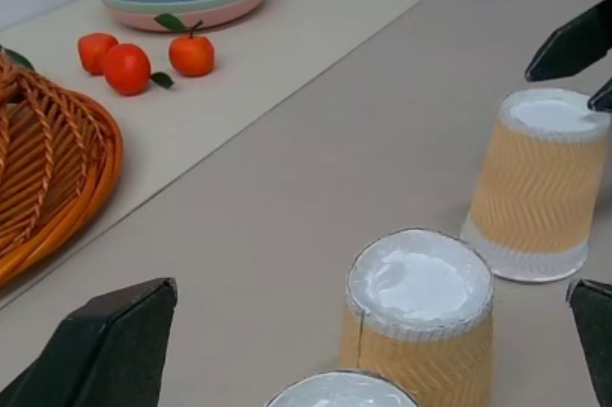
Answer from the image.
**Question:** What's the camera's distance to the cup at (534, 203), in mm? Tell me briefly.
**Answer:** The cup at (534, 203) sits 293 mm from the camera.

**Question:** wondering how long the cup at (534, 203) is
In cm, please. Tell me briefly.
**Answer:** End to end, the cup at (534, 203) spans about 9.9 cm.

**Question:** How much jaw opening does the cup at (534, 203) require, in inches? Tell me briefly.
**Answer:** The physical width of the cup at (534, 203) comes out to 2.2 in.

